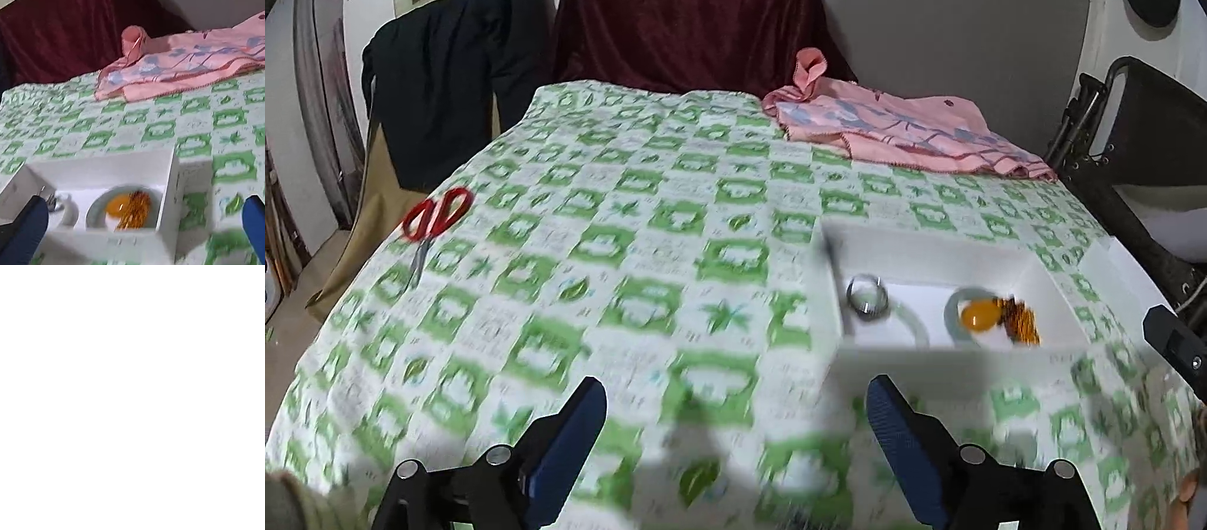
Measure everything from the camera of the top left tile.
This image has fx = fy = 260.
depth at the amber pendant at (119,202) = 233 mm
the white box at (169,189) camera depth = 190 mm
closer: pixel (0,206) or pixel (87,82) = pixel (0,206)
